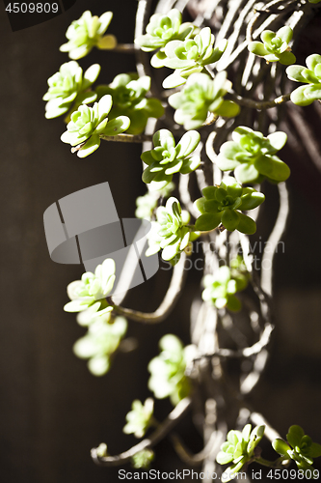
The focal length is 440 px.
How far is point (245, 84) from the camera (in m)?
0.243
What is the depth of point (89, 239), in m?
0.271
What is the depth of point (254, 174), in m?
0.187
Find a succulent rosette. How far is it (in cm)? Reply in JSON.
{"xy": [254, 156], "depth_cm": 19.2}
